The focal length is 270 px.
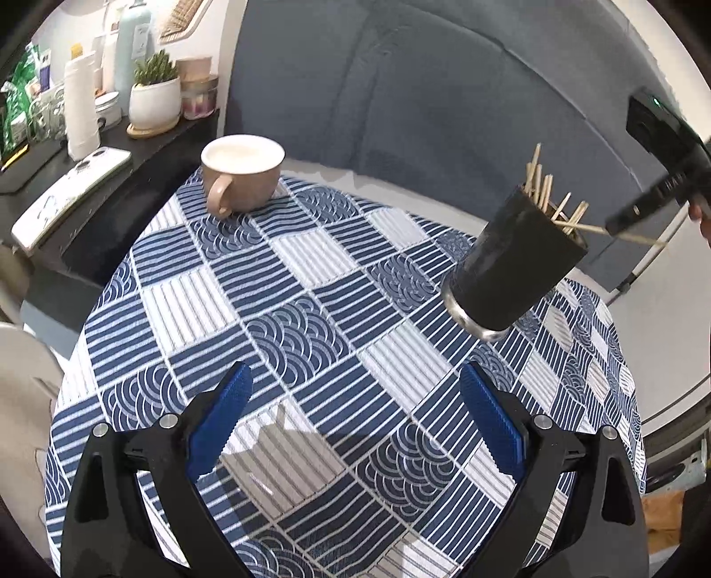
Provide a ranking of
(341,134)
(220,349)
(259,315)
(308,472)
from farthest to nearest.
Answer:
(341,134) > (259,315) > (220,349) > (308,472)

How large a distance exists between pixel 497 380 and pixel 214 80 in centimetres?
57.1

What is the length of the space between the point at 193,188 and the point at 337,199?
205 millimetres

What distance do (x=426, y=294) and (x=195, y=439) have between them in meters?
0.295

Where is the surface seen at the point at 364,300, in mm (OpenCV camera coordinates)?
(10, 11, 283)

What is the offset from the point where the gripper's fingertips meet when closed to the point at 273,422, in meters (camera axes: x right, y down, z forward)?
(-0.061, 0.065, 0.051)

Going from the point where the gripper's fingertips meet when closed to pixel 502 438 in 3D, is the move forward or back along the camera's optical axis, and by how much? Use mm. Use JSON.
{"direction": "back", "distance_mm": 60}

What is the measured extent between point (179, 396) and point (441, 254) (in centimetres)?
36.4

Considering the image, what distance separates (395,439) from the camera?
0.203 m

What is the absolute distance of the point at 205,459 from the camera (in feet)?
0.207

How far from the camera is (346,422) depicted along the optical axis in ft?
0.656

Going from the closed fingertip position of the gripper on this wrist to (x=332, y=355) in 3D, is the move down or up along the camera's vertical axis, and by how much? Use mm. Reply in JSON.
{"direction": "down", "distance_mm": 22}

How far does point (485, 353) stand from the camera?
0.294 meters

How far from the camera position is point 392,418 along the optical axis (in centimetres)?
21.4

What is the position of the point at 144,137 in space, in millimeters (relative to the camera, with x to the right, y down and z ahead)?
(-282, -204, 241)

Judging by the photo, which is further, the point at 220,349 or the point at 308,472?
the point at 220,349

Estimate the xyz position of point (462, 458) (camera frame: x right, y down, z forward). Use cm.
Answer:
(10.0, 15.6, 20.5)

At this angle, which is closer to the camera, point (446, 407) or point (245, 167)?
point (446, 407)

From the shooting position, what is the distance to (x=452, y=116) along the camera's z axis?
13.65 inches

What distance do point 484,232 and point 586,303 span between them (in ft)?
1.545

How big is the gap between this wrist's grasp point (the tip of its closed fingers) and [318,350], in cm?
10.8

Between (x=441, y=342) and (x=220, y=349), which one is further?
(x=441, y=342)

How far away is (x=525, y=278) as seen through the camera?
0.788 ft

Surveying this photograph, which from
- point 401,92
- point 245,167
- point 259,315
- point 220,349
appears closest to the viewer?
point 220,349

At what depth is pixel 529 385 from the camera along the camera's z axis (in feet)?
0.936

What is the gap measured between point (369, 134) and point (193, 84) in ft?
0.956

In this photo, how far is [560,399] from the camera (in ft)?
0.943
